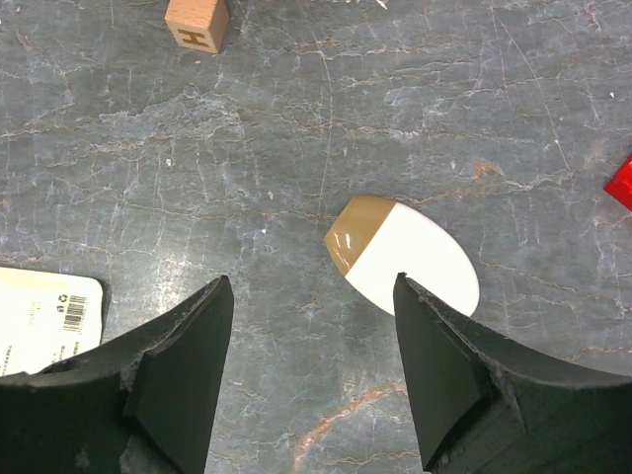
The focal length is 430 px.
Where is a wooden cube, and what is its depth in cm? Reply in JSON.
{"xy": [192, 32], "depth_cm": 27.7}
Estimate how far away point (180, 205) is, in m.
0.282
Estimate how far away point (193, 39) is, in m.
0.285
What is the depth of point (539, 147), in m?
0.286
